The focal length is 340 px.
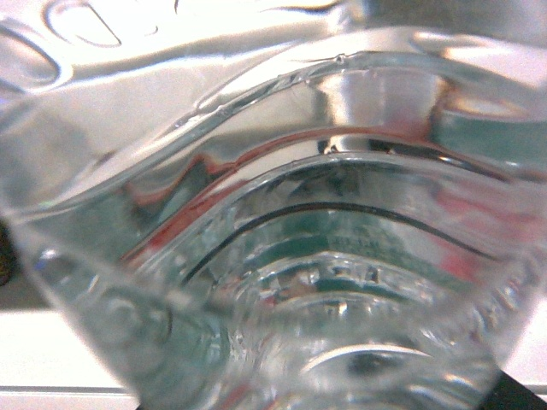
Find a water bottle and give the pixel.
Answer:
(282, 257)

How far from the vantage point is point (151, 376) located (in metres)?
0.152
